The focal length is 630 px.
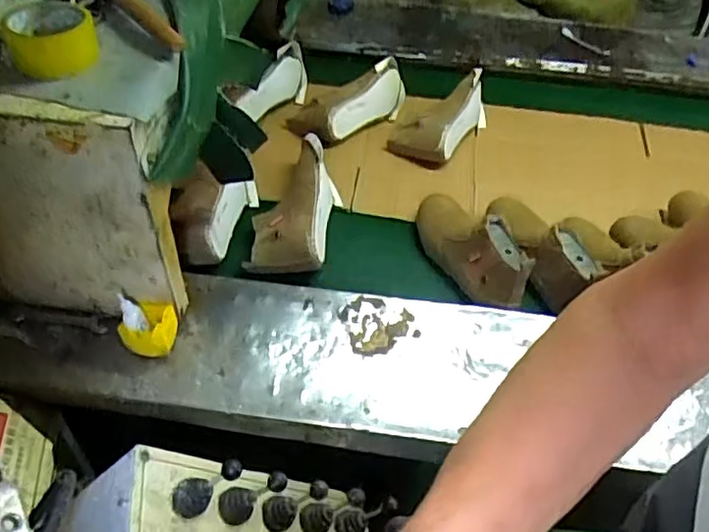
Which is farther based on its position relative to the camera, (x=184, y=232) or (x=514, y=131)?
(x=514, y=131)

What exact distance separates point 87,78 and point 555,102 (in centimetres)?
103.6

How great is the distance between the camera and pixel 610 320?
0.366 metres

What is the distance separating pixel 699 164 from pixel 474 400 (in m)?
0.827

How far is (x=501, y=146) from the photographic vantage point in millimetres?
1328

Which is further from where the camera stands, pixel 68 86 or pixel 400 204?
pixel 400 204

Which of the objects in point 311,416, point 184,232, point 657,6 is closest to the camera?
point 311,416

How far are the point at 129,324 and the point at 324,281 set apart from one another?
315 mm

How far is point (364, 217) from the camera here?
116.0 cm

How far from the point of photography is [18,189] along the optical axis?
0.759 metres

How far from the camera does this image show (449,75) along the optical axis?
1.457 m

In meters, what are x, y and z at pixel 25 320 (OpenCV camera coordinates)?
(-0.476, 0.079, 0.904)

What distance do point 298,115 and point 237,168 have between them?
1.296 ft

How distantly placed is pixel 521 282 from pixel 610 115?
0.633m

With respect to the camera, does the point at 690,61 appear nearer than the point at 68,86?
No

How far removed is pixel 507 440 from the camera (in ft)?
1.201

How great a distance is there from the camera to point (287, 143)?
1.307 metres

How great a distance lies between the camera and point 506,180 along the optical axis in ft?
4.289

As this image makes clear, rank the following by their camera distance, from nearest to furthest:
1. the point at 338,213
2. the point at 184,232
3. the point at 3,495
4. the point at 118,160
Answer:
the point at 3,495, the point at 118,160, the point at 184,232, the point at 338,213

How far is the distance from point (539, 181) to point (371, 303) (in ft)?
1.858

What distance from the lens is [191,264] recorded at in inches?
40.35

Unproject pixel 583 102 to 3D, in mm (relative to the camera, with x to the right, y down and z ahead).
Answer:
(518, -369, 1413)

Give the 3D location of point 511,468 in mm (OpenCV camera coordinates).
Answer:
(90, 116, 358)
